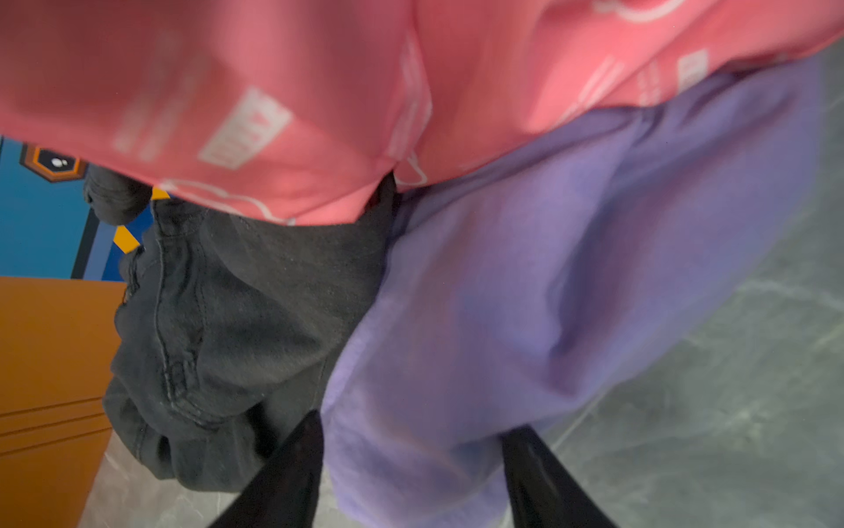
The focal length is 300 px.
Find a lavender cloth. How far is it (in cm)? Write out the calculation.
Location: (561, 261)
Edge pixels: (330, 472), (746, 74)
Apparent span = sqrt((746 - 330)^2 + (472 - 74)^2) = 576 px
Actual span ≈ 18.3 cm
Depth = focal length * actual span / apparent span = 300 * 18.3 / 576 = 9.5 cm
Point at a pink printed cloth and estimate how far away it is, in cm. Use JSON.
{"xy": [259, 105], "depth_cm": 5.5}
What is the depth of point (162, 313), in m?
0.20
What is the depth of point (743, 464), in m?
0.09
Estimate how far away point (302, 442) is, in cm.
7.8
